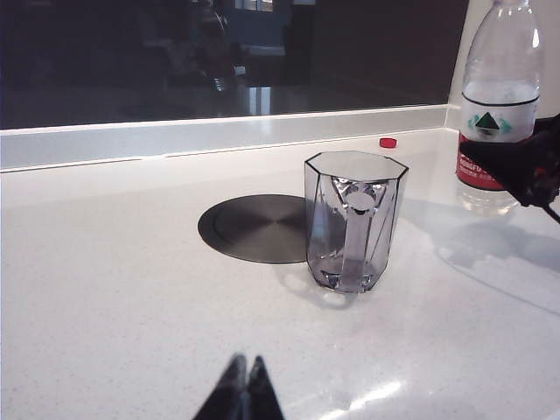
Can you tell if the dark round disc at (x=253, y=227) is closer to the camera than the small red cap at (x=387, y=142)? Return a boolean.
true
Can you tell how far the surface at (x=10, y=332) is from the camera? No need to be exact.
approx. 0.28 meters
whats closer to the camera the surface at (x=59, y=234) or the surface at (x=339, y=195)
the surface at (x=339, y=195)
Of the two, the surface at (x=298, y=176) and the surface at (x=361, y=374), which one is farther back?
the surface at (x=298, y=176)
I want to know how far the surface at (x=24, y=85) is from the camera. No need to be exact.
approx. 0.55 meters
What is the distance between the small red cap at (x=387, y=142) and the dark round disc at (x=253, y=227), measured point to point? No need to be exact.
approx. 0.44 meters
